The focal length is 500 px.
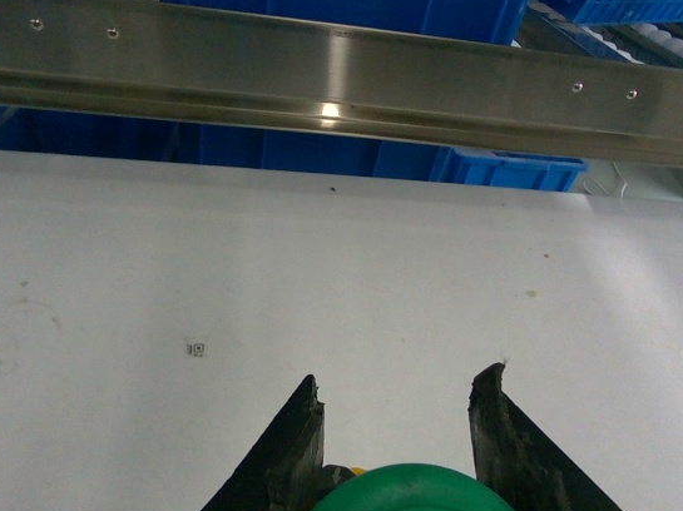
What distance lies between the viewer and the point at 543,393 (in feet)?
1.356

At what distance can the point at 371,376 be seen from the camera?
400mm

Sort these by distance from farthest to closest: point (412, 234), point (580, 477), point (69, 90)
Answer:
point (412, 234), point (69, 90), point (580, 477)

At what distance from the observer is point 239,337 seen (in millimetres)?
405

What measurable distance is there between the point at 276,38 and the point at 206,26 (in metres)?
0.054

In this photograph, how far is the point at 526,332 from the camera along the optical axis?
45.4 cm

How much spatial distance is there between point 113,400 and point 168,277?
0.116 metres

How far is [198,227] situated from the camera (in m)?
0.479

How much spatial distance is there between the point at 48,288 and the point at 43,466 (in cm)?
15.0

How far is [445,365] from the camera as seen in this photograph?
417 millimetres

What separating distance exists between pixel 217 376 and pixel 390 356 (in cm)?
14.0

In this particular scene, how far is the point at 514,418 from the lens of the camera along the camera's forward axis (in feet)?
0.254

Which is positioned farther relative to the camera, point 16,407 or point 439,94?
point 439,94

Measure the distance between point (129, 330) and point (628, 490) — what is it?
40.5 centimetres

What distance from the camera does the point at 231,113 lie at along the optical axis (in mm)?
457

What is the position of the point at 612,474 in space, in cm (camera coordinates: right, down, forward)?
(20.9, 17.0, 37.4)

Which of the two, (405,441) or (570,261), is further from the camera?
(570,261)

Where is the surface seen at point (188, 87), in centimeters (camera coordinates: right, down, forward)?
(-13.0, -14.4, 43.7)

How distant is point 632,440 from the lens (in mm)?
396

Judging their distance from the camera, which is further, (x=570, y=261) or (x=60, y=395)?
(x=570, y=261)

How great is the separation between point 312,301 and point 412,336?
0.092 meters

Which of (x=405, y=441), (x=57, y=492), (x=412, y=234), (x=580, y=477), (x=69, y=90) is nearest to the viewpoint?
(x=580, y=477)

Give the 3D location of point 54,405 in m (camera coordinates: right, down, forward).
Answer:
(-0.202, 0.106, 0.351)
